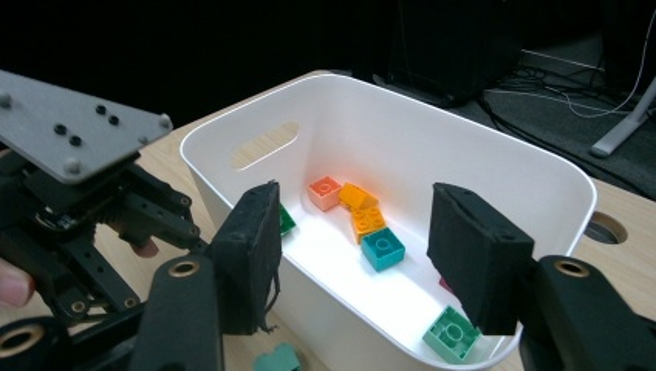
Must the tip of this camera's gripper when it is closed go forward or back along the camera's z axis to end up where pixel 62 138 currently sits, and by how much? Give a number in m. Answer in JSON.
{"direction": "forward", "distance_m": 0.028}

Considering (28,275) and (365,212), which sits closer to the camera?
(28,275)

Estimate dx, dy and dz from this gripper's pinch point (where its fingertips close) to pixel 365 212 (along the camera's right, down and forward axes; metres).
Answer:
(0.033, 0.024, 0.254)

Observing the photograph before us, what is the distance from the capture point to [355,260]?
1.126 ft

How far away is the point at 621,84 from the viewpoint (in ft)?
5.874

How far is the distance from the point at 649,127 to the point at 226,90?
191.6cm

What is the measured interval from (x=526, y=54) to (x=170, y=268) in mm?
2601

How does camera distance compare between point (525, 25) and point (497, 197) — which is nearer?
point (497, 197)

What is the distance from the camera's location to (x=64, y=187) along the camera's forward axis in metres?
0.165

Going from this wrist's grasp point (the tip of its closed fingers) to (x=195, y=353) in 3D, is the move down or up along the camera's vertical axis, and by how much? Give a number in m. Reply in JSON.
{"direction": "down", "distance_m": 0.017}

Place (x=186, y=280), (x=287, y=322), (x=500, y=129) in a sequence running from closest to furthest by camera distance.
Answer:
(x=186, y=280) < (x=287, y=322) < (x=500, y=129)

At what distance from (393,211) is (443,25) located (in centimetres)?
151.1

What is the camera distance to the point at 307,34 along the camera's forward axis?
4.131 ft

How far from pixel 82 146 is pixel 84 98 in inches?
0.94

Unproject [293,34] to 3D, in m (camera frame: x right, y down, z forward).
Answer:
(-0.124, -0.540, 1.207)

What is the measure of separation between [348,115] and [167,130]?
21.2cm

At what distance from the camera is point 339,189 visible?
0.385 m

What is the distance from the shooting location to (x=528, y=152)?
24.0cm

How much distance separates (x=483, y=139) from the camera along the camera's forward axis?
263mm

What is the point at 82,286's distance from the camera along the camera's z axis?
17.2cm

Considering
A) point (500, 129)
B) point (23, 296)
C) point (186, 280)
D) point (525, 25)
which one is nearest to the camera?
point (186, 280)

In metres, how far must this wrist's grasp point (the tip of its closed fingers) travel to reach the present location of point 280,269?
0.105

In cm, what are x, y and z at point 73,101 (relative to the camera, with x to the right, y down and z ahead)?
(-11.2, -3.7, 14.8)

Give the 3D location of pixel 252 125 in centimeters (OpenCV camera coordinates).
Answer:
(-6.9, -5.5, 31.2)

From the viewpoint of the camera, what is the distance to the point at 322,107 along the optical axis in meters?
0.357

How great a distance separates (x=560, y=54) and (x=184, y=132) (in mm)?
2334

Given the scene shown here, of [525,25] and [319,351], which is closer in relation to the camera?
[319,351]
